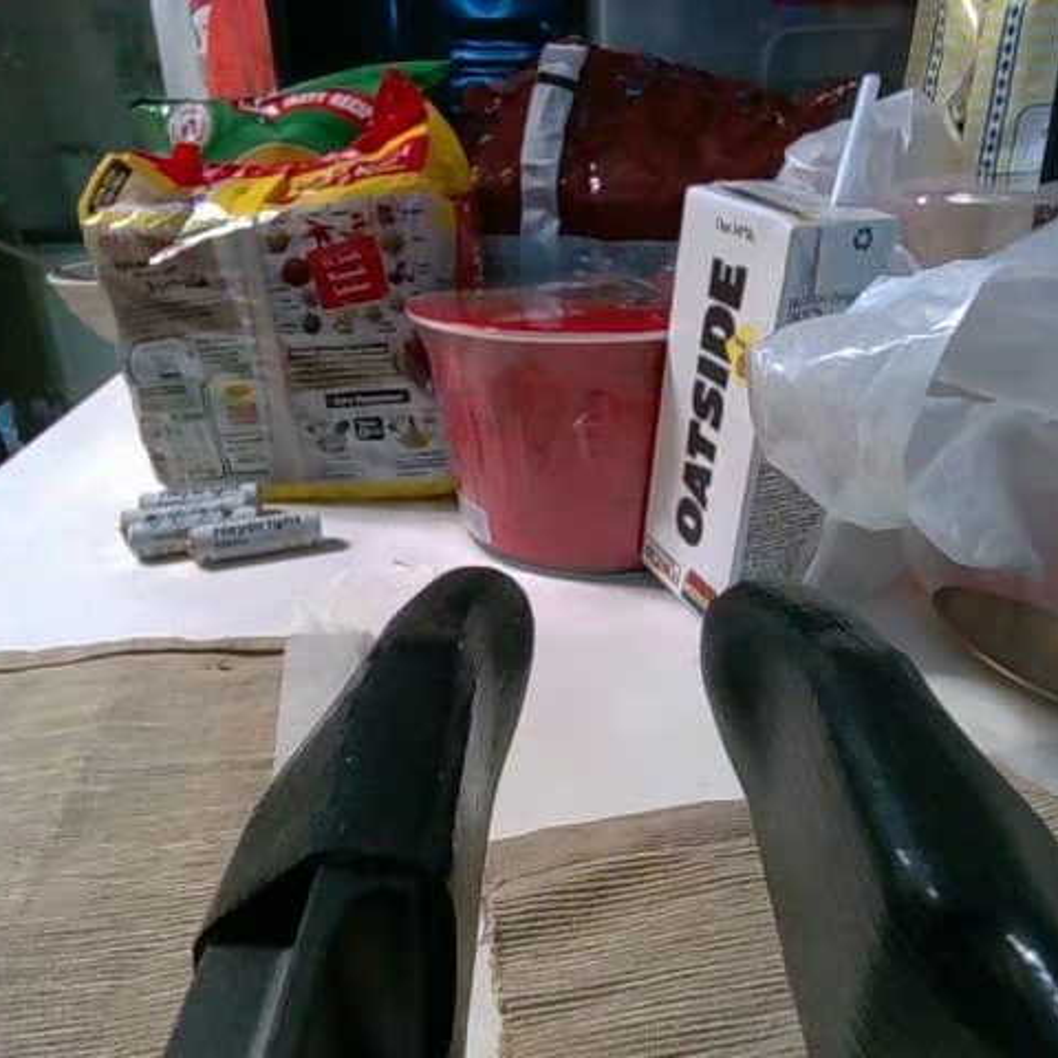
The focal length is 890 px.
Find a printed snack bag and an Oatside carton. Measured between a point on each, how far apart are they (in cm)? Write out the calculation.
Printed snack bag: at (261, 281), depth ≈ 34.5 cm
Oatside carton: at (770, 258), depth ≈ 21.5 cm
Offset across the image ≈ 16.8 cm
Depth offset = 34.5 - 21.5 = 13.0 cm
Total distance = √(offset across the image² + depth offset²) = √(16.8² + 13.0²) = 21.2 cm
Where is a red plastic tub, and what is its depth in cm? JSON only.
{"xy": [545, 373], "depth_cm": 27.6}
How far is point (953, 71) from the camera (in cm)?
29.5
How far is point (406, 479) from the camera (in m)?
0.377
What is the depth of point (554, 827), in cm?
19.5
